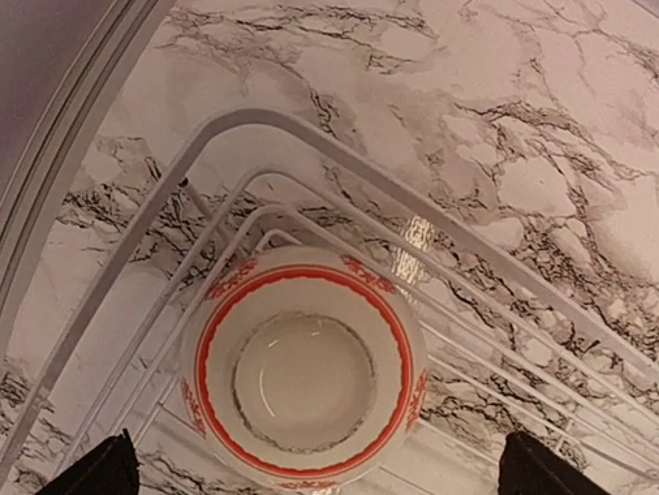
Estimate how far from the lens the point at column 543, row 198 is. The point at column 543, row 198 sits about 0.253 meters away.
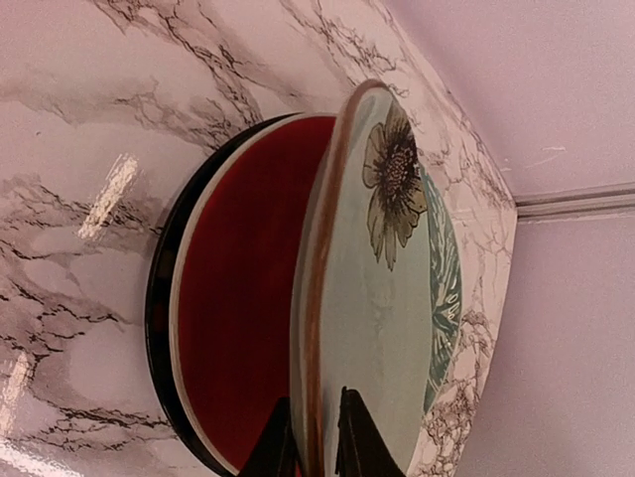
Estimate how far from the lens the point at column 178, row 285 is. The point at column 178, row 285 sits about 0.118 meters away.
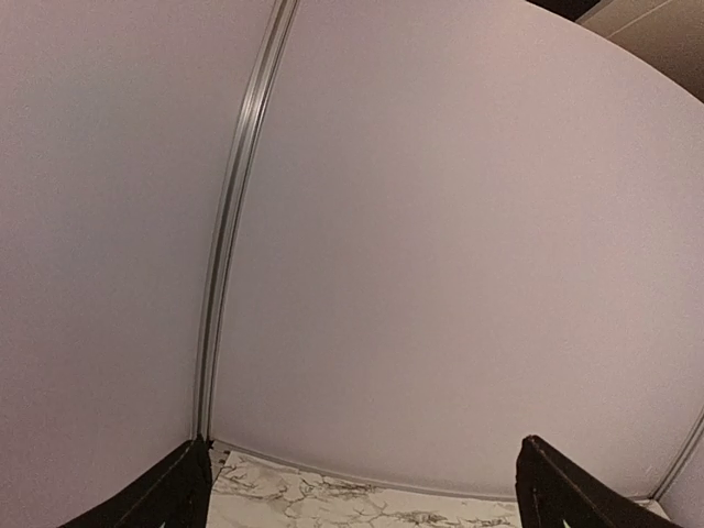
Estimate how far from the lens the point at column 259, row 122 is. The point at column 259, row 122 sits about 0.539 meters away.
